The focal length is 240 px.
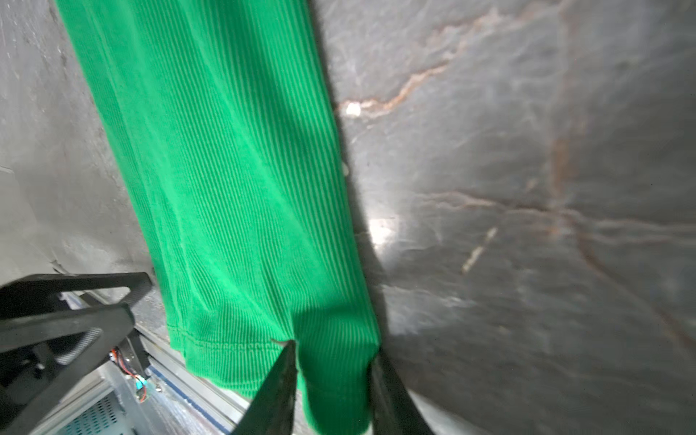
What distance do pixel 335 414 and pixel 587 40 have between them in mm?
118

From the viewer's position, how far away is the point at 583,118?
0.05 m

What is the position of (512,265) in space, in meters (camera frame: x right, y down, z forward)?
(0.045, 0.012, 0.062)

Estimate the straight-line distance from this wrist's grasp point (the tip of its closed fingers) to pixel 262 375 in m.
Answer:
0.06

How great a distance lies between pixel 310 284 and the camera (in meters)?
0.09

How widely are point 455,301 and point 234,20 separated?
0.340ft

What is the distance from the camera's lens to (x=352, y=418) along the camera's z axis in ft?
0.29

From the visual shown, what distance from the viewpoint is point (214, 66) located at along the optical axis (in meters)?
0.08

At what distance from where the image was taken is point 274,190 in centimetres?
8.5

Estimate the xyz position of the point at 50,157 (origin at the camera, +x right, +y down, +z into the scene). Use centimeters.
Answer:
(-30.0, -5.9, 25.7)

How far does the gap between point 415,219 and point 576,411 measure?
0.06 m

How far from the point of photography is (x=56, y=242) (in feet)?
1.30

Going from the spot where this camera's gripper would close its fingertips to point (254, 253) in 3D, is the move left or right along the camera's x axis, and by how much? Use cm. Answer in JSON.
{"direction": "left", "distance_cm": 3.4}

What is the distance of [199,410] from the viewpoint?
249 mm

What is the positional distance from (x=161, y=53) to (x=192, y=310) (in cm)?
13.0

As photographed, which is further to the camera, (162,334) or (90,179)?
(162,334)

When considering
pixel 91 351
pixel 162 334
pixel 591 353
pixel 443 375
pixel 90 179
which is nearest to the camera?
pixel 591 353

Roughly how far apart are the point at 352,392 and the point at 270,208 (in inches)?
2.77

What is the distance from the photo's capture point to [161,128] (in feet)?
0.36

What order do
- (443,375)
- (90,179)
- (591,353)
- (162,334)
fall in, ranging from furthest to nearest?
1. (162,334)
2. (90,179)
3. (443,375)
4. (591,353)

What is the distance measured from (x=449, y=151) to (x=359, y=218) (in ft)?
0.11

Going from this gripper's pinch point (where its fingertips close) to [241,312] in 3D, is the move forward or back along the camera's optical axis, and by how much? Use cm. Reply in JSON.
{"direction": "forward", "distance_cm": 3.3}

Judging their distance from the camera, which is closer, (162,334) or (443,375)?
(443,375)

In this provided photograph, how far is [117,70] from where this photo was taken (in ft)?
0.39

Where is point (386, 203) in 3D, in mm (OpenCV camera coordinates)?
(16, -4, 74)

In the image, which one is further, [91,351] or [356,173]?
[91,351]

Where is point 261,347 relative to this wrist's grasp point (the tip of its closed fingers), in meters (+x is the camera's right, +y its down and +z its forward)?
(-0.037, 0.013, 0.033)
